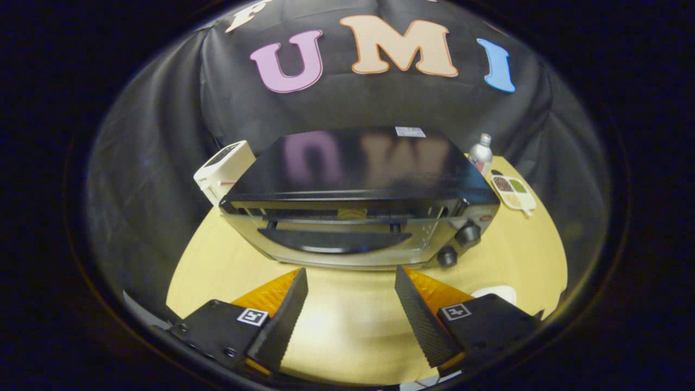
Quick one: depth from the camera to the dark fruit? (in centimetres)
Not in this picture
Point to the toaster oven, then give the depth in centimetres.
358,206, 16.9cm
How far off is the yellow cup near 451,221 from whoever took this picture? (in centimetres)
No yellow cup visible
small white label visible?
Yes
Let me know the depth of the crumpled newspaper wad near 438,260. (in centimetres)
Crumpled newspaper wad not visible
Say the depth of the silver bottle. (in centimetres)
~32.5cm
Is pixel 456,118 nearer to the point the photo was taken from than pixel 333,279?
No
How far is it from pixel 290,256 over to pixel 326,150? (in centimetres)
~19.6cm
